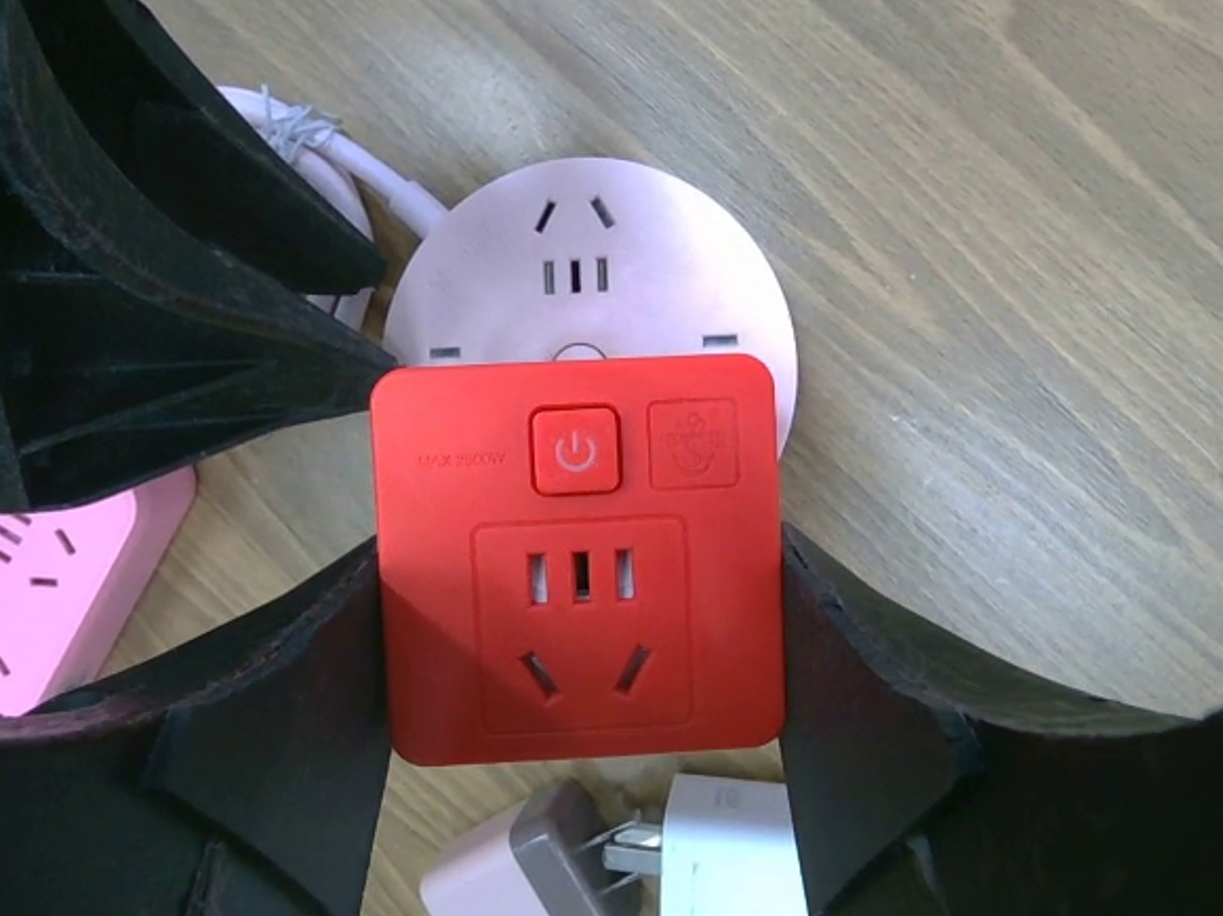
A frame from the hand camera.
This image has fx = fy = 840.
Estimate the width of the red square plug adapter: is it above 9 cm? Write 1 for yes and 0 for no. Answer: 0
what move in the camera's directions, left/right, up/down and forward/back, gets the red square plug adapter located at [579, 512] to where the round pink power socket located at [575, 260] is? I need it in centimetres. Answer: Left by 0.4 cm, up by 5.1 cm, forward by 7.2 cm
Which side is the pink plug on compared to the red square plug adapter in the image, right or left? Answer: Left
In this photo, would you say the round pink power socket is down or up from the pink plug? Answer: Up
